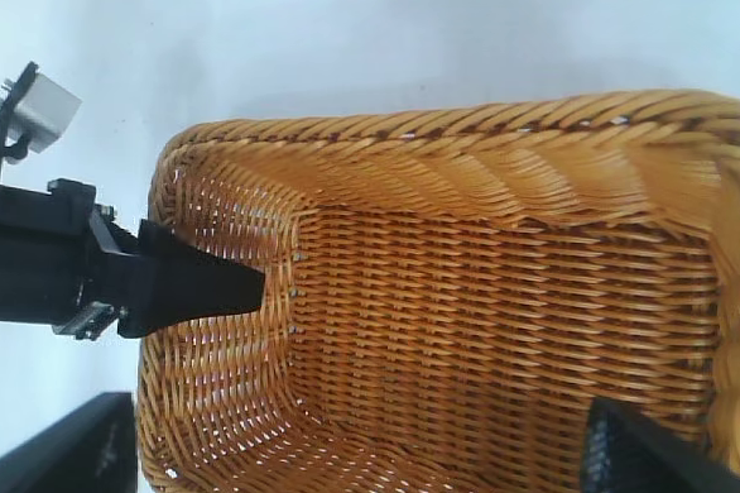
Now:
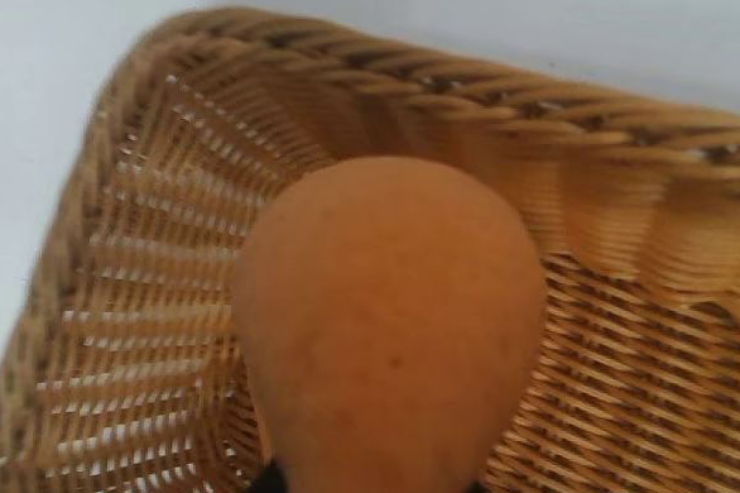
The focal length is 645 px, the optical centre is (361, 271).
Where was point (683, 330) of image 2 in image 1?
[524, 242]
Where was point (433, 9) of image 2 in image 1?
[352, 76]
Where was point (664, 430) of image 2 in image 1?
[525, 311]
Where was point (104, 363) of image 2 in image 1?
[198, 351]
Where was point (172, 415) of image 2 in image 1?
[255, 381]
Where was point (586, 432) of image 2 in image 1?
[484, 326]
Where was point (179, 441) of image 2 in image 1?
[264, 398]
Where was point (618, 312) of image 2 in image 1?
[485, 242]
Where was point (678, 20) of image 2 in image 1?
[489, 34]
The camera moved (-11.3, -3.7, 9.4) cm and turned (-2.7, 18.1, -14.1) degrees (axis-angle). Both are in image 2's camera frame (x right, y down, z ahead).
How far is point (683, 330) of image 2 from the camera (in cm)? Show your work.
Match in image 1: (524, 242)
Lens distortion: small
Without the rotation = (524, 242) rotated by (2.7, -18.1, 14.1) degrees = (325, 228)
Disparity in x = 325 − 683 = -358 px
Pixels from centre = 325 − 361 = -36 px
Depth = (focal length × move right − pixels from centre × move ahead) ÷ disparity = (645 × (-11.3) − (-36) × 9.4) ÷ (-358) = (-7288.5 − (-338.4)) ÷ (-358) = -6950.1 ÷ (-358) = 19.4 cm
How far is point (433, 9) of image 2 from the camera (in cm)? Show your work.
Match in image 1: (352, 76)
Lens distortion: small
Without the rotation = (352, 76) rotated by (2.7, -18.1, 14.1) degrees = (197, 11)
Disparity in x = 197 − 433 = -236 px
Pixels from centre = 197 − 361 = -164 px
Depth = (focal length × move right − pixels from centre × move ahead) ÷ disparity = (645 × (-11.3) − (-164) × 9.4) ÷ (-236) = (-7288.5 − (-1541.6)) ÷ (-236) = -5746.9 ÷ (-236) = 24.4 cm
